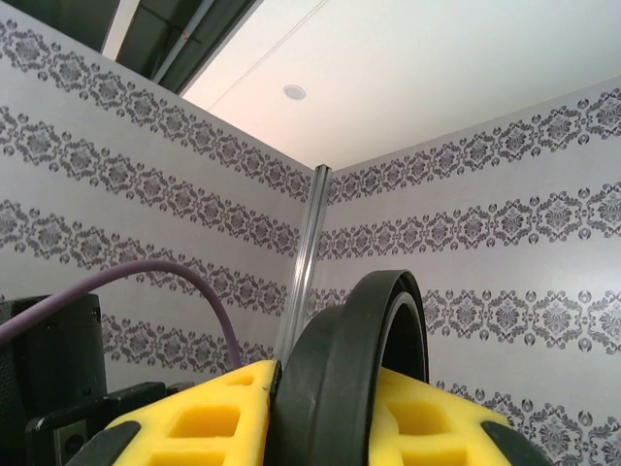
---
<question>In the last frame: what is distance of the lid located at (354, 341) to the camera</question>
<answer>~72 millimeters</answer>
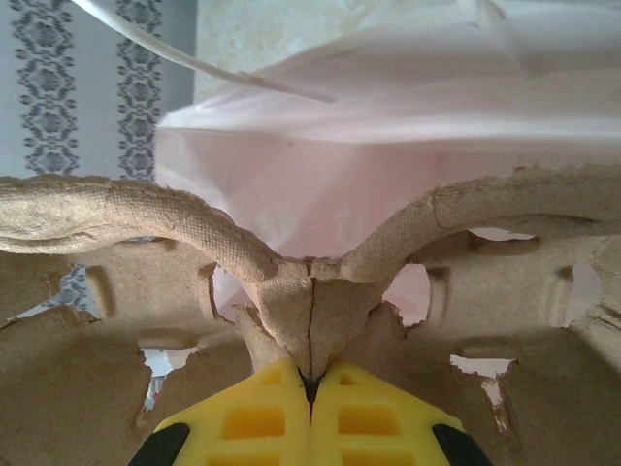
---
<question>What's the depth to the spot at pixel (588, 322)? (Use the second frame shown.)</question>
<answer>~102 millimeters</answer>
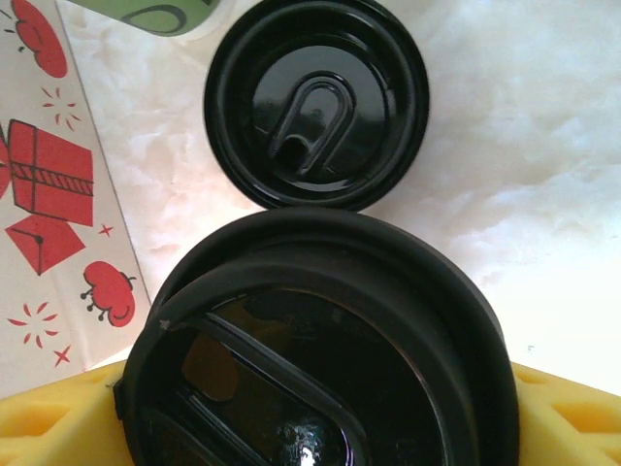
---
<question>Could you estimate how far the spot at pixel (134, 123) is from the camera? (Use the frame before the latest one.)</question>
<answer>~655 millimeters</answer>
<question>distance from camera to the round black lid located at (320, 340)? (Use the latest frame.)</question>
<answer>~71 millimeters</answer>
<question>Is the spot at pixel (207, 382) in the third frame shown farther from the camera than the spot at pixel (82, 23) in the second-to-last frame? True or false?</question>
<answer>False</answer>
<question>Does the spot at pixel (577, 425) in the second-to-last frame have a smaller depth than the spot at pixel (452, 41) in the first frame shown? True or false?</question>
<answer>True</answer>
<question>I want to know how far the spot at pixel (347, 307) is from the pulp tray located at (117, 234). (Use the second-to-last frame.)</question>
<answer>~55 millimeters</answer>
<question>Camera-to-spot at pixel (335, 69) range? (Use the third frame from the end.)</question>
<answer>~2137 millimeters</answer>
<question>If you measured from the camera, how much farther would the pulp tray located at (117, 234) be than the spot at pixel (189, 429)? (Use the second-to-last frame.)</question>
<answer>~24 millimeters</answer>
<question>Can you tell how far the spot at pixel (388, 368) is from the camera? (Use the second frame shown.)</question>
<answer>~105 millimeters</answer>
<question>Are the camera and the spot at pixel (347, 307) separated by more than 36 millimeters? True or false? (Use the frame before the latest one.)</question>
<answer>True</answer>
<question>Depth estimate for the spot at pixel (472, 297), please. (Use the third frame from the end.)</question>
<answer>~558 millimeters</answer>
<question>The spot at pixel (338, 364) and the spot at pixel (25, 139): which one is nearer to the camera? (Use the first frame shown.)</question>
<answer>The spot at pixel (338, 364)</answer>
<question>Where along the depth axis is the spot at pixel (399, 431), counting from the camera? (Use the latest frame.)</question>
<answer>~68 millimeters</answer>
